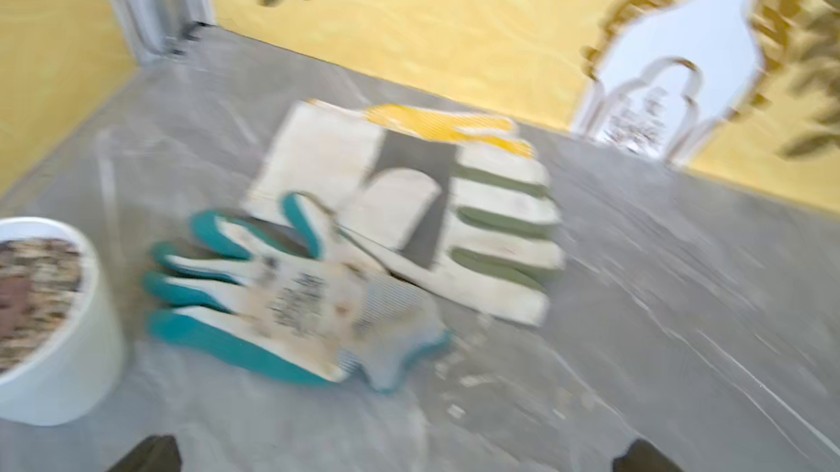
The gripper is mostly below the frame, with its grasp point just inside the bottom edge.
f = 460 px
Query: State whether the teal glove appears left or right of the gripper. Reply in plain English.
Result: It's left for the teal glove.
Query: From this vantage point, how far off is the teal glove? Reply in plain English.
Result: Somewhere near 31.2 cm.
